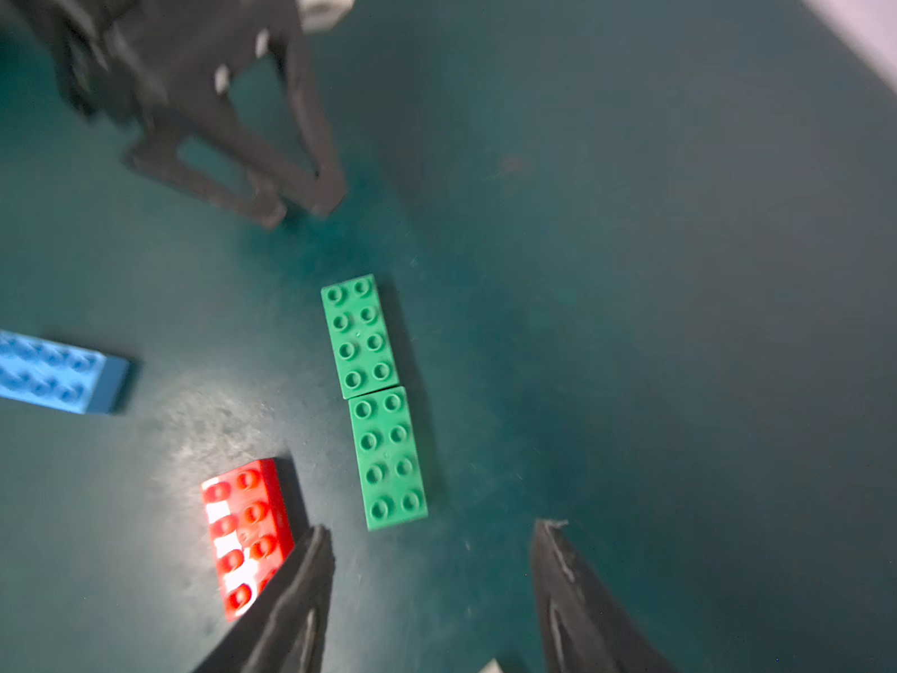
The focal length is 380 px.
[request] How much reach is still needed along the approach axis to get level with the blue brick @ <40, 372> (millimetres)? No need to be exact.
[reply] 125
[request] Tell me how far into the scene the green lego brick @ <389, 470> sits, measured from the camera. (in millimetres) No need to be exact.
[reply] 211
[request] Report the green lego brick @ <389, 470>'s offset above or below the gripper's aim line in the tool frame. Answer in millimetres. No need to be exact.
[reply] down by 69
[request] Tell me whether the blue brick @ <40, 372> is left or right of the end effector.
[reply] left
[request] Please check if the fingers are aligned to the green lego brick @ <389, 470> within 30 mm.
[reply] No
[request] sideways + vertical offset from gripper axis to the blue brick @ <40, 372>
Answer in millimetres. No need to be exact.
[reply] left by 226, then down by 29
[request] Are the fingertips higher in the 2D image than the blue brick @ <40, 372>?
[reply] No
